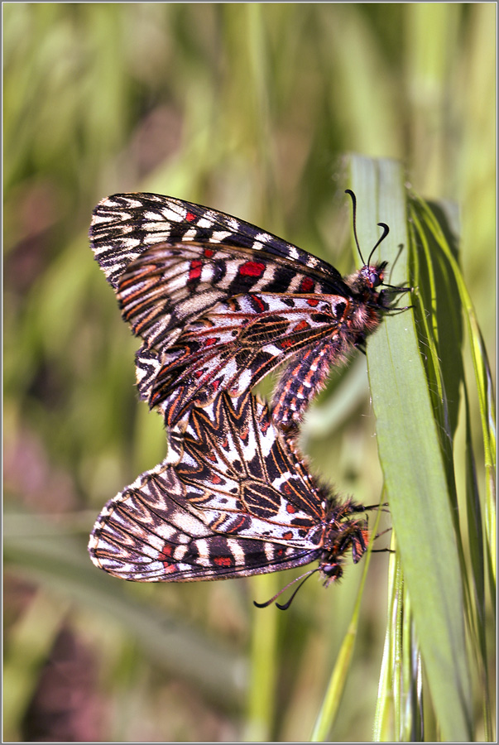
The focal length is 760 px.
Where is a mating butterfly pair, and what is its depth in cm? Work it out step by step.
Position in the image: (208, 401)
Endpoints: (218, 212), (235, 576)
Apparent size = √((235 − 218)² + (576 − 212)²) = 364 px
Real size ≈ 3.7 cm
Depth = focal length × real size ÷ apparent size = 760 × 3.7 ÷ 364 = 7.7 cm
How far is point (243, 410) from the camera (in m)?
0.081
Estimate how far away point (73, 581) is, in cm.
9.7
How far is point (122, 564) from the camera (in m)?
0.076
